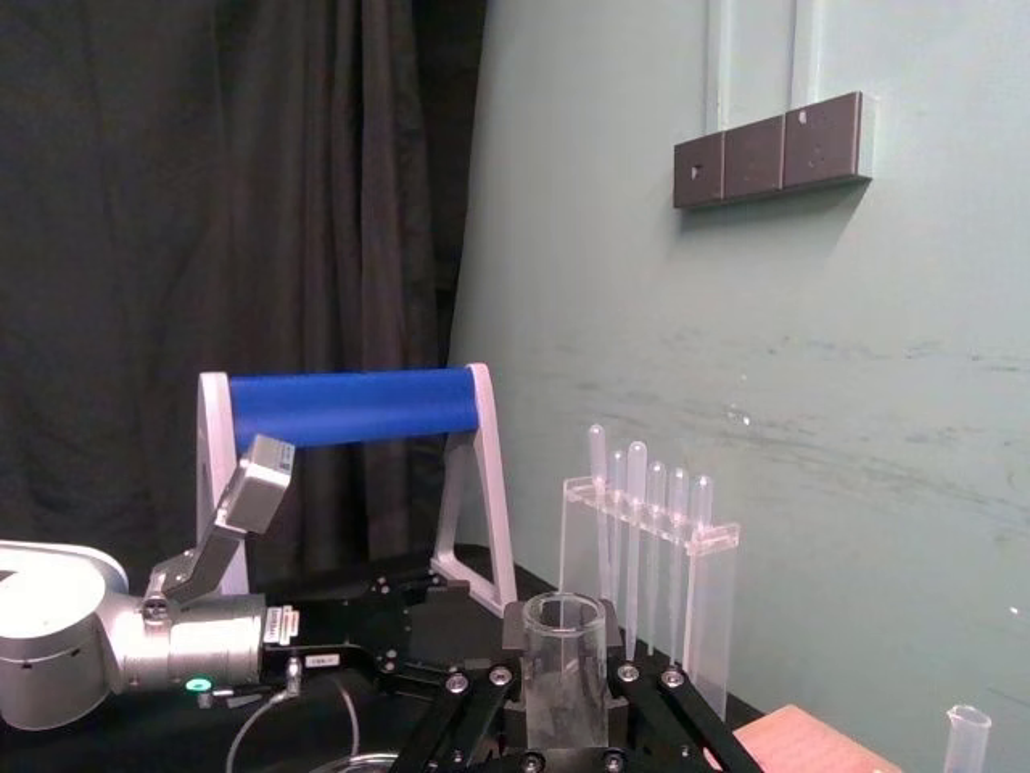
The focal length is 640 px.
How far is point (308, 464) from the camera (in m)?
1.095
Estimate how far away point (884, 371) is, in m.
0.697
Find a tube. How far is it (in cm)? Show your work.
Location: (564, 667)
Endpoints: (522, 670), (605, 670)
Span in pixels = 605 - 522 = 83 px
Actual span ~ 1.9 cm
Depth = focal length * actual span / span in pixels = 640 * 1.9 / 83 = 14.7 cm
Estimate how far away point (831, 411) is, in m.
0.752
